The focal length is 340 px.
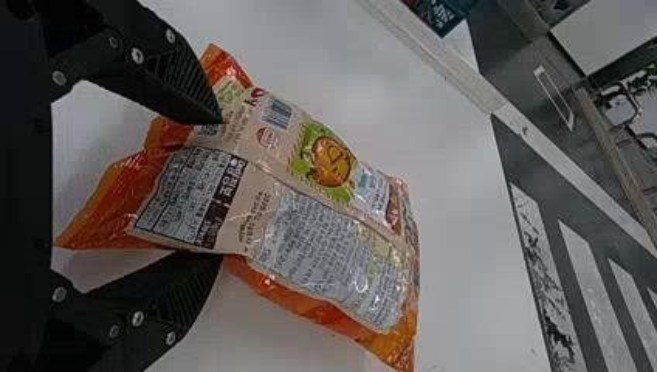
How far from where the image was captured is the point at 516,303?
0.425m

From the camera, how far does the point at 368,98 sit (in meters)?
0.436

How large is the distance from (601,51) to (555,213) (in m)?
7.911

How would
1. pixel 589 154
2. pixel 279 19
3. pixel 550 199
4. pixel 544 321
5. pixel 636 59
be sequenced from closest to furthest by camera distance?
pixel 279 19
pixel 544 321
pixel 550 199
pixel 589 154
pixel 636 59

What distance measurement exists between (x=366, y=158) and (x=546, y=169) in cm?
365.0

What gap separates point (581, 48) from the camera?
8.342 metres

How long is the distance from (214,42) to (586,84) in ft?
34.512

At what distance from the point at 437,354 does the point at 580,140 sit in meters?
6.149

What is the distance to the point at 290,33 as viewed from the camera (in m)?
0.396

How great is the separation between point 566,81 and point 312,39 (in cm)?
861.3

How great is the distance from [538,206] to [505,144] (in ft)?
1.950

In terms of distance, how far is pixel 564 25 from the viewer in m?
8.150

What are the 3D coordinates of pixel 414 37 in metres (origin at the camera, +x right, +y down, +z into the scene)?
(0.140, -0.255, 0.582)

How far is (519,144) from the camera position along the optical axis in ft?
10.519

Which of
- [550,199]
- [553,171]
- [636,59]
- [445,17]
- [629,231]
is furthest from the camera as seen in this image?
[636,59]

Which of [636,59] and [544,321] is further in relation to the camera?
[636,59]

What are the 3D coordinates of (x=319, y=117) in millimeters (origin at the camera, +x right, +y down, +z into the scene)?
(-15, -71, 356)

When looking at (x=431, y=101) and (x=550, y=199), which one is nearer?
(x=431, y=101)

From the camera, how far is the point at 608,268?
3170 mm

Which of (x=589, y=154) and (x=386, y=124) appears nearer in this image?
(x=386, y=124)

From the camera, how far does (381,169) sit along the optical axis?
0.383 meters

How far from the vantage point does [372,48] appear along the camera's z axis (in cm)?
50.5

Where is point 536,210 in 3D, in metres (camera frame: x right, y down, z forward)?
(1.646, 0.207, 2.710)
